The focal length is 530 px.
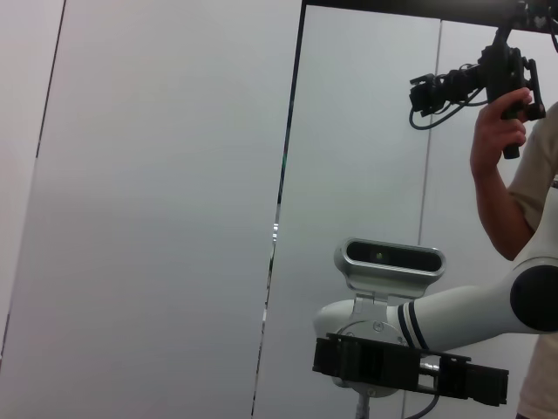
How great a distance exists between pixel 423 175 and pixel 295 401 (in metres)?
0.61

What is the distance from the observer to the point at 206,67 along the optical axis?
2.980ft

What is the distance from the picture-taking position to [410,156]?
130.0cm

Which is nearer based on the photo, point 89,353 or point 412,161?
point 89,353

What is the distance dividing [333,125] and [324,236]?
280 millimetres

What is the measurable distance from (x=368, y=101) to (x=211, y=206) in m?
0.62

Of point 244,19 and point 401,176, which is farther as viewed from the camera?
point 401,176

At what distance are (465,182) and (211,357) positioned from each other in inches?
29.59

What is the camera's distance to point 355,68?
134.7 cm

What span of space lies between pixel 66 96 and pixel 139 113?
122 millimetres

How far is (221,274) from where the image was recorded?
881mm

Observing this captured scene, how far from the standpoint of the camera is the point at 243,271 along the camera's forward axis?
0.88 meters

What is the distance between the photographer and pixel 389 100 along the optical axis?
52.25 inches

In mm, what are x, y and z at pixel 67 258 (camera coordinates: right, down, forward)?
(-335, 77, 871)

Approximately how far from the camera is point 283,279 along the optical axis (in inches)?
48.61

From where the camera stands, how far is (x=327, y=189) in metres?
1.28

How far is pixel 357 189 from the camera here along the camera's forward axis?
1282 millimetres

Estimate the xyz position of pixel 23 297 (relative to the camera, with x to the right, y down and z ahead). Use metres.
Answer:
(-0.401, 0.138, 0.863)

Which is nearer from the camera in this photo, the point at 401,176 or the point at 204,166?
the point at 204,166

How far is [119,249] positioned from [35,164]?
0.20 meters

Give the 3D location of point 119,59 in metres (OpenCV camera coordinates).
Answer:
(-0.260, -0.257, 0.905)
